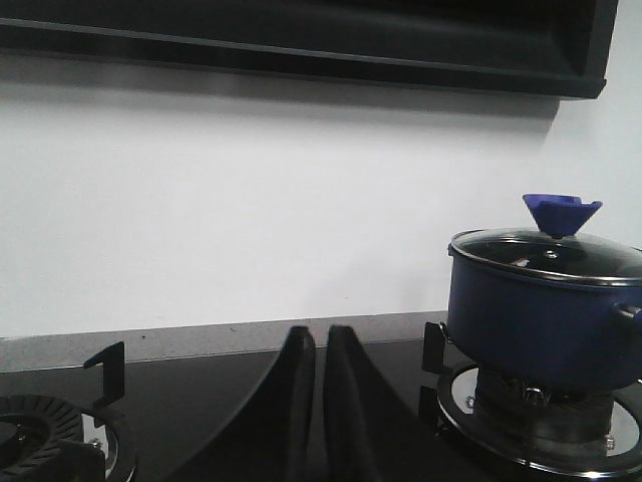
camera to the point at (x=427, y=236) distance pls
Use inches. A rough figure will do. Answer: 27
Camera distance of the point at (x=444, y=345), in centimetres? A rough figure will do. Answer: 51
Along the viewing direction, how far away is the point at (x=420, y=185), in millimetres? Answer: 662
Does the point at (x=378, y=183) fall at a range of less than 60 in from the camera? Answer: yes
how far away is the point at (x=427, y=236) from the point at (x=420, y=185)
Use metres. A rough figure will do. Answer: 0.07
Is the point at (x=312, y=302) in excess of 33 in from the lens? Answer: no
